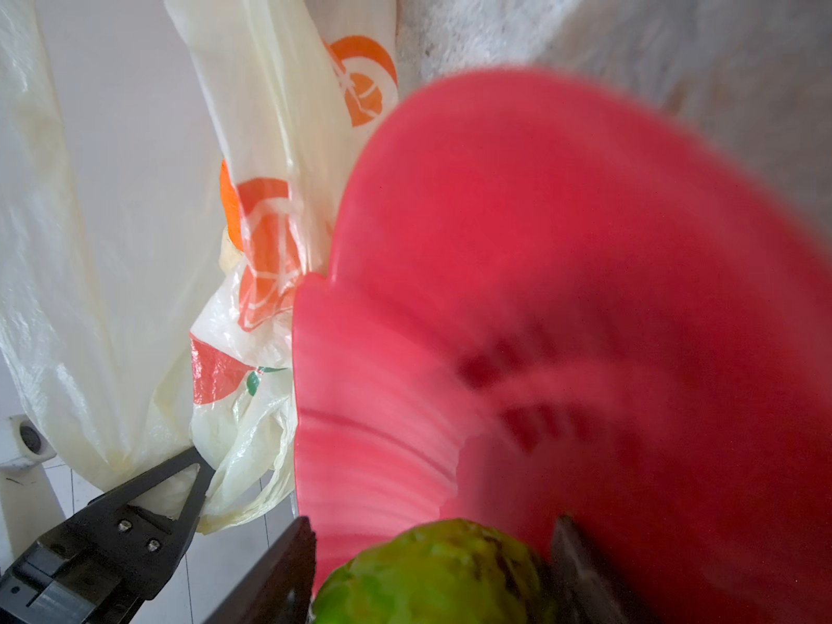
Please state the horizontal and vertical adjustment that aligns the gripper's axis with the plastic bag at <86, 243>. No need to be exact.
The gripper should go 21 cm to the left and 4 cm up.
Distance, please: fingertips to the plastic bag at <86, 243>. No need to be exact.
26 cm in a straight line.
